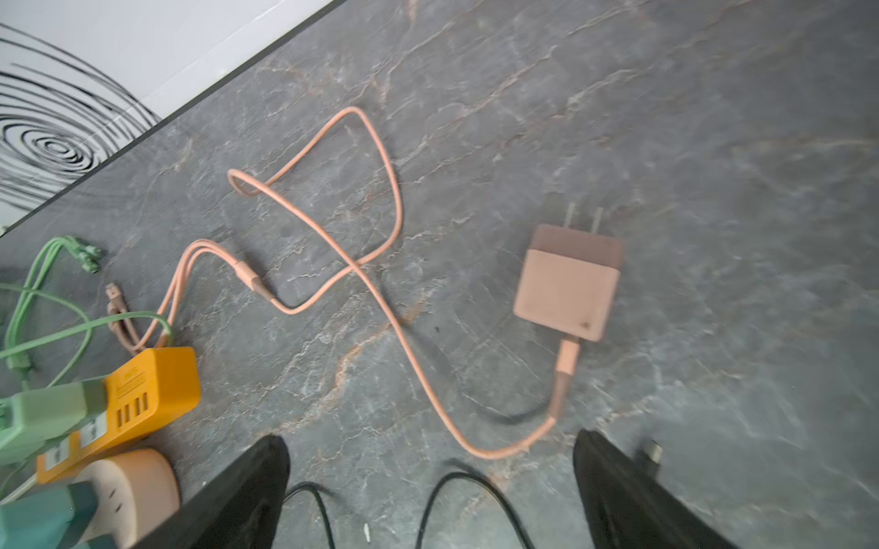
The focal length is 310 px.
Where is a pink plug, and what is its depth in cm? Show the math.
Location: (568, 285)
Edge pixels: (556, 329), (581, 231)
Size in the image = √((581 - 556)² + (329 - 231)²) = 101 px
Real size ≈ 4.5 cm
Distance = focal length · real size / size in the image = 310 · 4.5 / 101 = 13.8 cm
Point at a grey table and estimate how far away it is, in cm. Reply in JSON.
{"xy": [713, 142], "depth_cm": 15.6}
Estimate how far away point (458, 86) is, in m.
0.216
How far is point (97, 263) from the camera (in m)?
0.342
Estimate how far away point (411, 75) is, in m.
0.232
